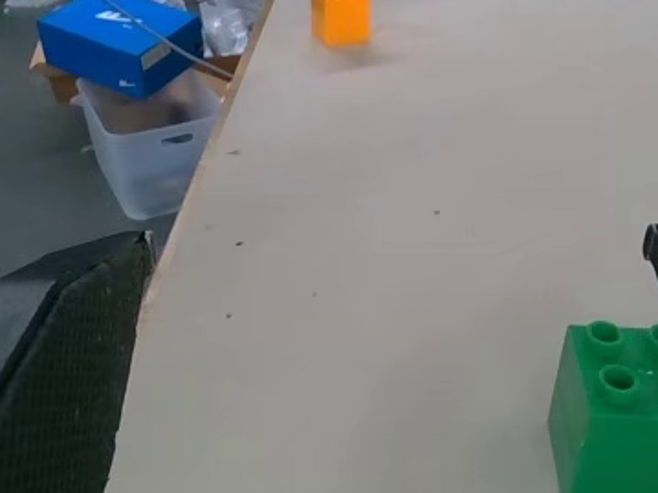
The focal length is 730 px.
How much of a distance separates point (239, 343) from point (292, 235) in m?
0.062

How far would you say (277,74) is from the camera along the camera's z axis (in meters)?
0.426

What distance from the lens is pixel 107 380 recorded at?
0.086m

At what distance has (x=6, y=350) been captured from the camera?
6.9cm

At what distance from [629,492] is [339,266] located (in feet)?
0.426

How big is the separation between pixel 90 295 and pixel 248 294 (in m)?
0.180

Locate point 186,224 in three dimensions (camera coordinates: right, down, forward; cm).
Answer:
(-5.8, -1.0, 29.9)

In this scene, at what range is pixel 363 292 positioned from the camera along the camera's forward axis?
26.1 cm

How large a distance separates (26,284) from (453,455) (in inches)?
5.93

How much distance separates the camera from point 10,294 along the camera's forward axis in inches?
3.05

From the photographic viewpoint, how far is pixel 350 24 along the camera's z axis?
463 millimetres

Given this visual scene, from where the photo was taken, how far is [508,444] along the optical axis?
20.5 cm

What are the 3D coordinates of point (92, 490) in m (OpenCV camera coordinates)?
(-0.026, 0.026, 0.082)

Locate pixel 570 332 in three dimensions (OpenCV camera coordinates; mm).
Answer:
(63, 22, 187)

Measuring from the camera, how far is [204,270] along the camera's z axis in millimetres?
274

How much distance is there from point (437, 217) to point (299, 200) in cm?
6.0

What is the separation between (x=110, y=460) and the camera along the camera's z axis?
88 millimetres
